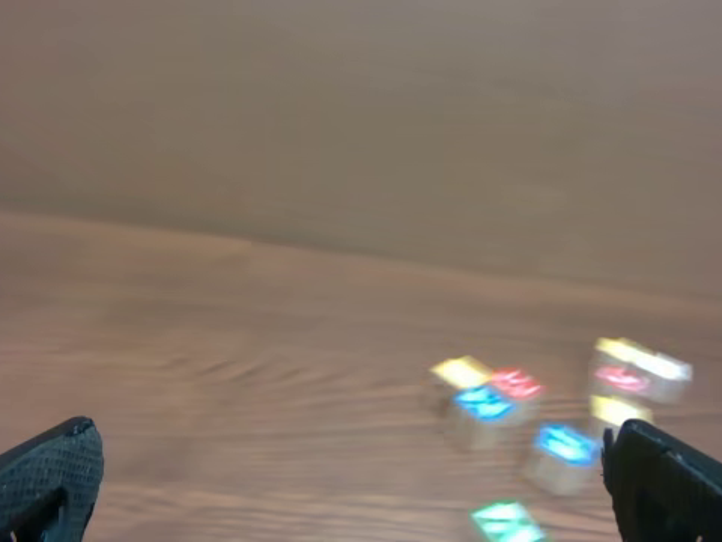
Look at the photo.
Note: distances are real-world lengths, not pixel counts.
Q: The point at (291, 161) from the point at (656, 456), distance? Roughly is fine. Tell me briefly.
A: They're about 55 cm apart.
Q: How far is the point at (348, 356) located from the point at (614, 401)? Roughly is fine. Tell me briefly.
A: 22 cm or so.
Q: The point at (220, 414) — depth? Roughly is fine. Tell me briefly.
A: 34 cm from the camera.
Q: The point at (363, 357) and the point at (503, 422): which of them is farther from the lens? Tell me briefly.
A: The point at (363, 357) sits farther back.
Q: Camera-to-point at (614, 401) range? Roughly is fine. Tell me briefly.
A: Looks like 39 cm.
Q: Work out how far the point at (291, 161) is from the camera's viewpoint. Roughly is fine. Tell me briefly.
A: The depth is 59 cm.
